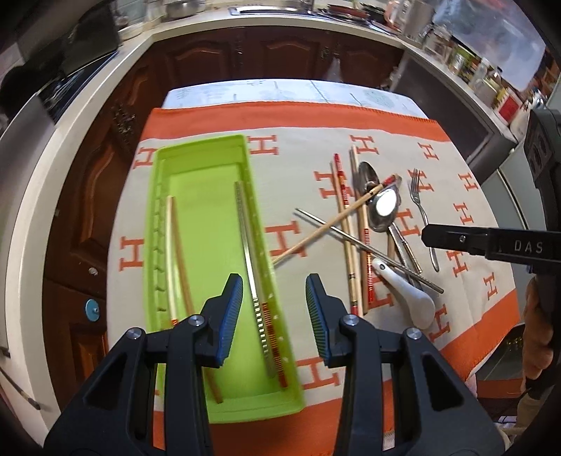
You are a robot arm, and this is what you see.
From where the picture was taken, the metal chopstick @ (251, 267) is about 21.7 centimetres away.
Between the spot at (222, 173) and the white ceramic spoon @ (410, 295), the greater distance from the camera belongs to the spot at (222, 173).
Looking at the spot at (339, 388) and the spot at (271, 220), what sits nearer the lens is the spot at (339, 388).
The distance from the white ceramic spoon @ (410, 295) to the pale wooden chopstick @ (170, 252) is 27.5 centimetres.
